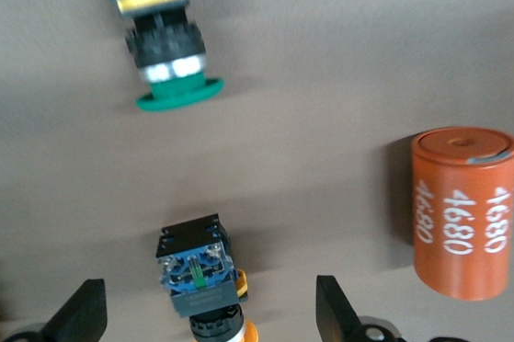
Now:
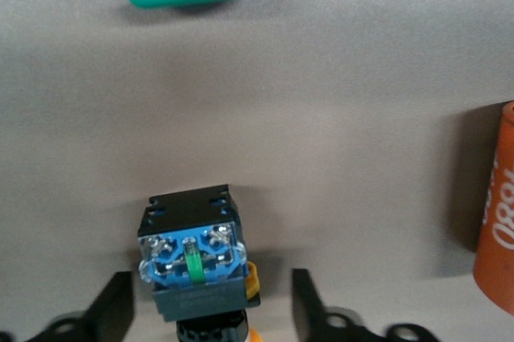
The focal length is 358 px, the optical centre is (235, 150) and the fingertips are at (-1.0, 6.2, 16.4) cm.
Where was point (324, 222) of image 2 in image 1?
[293, 234]
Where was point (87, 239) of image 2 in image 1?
[119, 262]
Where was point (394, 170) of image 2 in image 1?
[340, 191]
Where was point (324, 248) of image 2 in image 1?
[297, 252]
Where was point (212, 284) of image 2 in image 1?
[211, 287]
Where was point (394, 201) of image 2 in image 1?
[345, 214]
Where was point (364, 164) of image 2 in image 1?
[317, 188]
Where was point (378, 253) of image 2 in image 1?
[340, 253]
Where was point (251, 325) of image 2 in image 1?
[245, 315]
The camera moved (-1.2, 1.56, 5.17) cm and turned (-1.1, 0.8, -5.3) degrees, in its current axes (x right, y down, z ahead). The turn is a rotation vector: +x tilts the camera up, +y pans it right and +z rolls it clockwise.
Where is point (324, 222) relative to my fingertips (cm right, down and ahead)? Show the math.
In image 1: (293, 234)
Lens distortion: small
Corrected for the turn = (293, 234) rotated by (1.1, -0.8, 5.3) degrees = (280, 231)
Disparity in x = 280 - 324 = -44 px
Pixels from centre = 280 - 235 = 45 px
Depth = (focal length * move right - pixels from centre * move ahead) / disparity = (358 * (-1.2) - 45 * 5.17) / (-44) = (-429.6 - 232.65) / (-44) = -662.25 / (-44) = 15.1 cm
Right of the camera = (x - centre x) * depth / focal length = (324 - 235) * 15.1 / 358 = 3.8 cm
Down from the camera = (y - centre y) * depth / focal length = (222 - 150) * 15.1 / 358 = 3.0 cm
Offset = (right, down, depth) - fingertips = (3.8, 3.0, 15.1) - (-1.0, 6.2, 16.4) = (4.8, -3.2, -1.3) cm
Between the fingers? no
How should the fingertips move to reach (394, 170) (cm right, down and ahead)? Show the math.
In image 1: (340, 191)
Lens distortion: small
Corrected for the turn = (340, 191) rotated by (1.1, -0.8, 5.3) degrees = (330, 193)
Disparity in x = 330 - 394 = -64 px
Pixels from centre = 330 - 235 = 95 px
Depth = (focal length * move right - pixels from centre * move ahead) / disparity = (358 * (-1.2) - 95 * 5.17) / (-64) = (-429.6 - 491.15) / (-64) = -920.75 / (-64) = 14.4 cm
Right of the camera = (x - centre x) * depth / focal length = (394 - 235) * 14.4 / 358 = 6.4 cm
Down from the camera = (y - centre y) * depth / focal length = (170 - 150) * 14.4 / 358 = 0.8 cm
Offset = (right, down, depth) - fingertips = (6.4, 0.8, 14.4) - (-1.0, 6.2, 16.4) = (7.4, -5.4, -2.0) cm
Between the fingers? no
